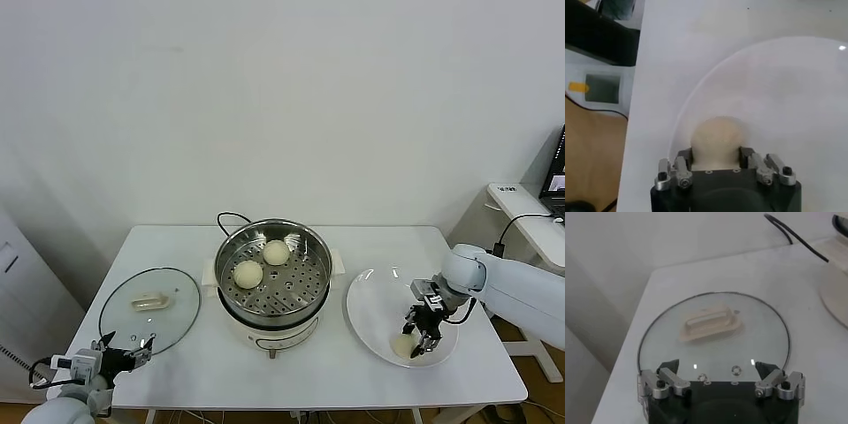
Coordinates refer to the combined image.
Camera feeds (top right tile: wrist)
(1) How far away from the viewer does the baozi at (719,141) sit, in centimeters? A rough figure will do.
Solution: Approximately 23 cm
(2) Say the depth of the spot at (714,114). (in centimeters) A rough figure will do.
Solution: Approximately 24 cm
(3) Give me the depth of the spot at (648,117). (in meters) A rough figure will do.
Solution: Approximately 0.26 m
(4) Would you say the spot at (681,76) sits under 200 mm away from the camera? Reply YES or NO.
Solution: NO
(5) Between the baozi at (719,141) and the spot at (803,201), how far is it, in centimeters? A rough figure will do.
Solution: Approximately 13 cm
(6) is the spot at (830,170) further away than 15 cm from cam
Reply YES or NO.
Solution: YES
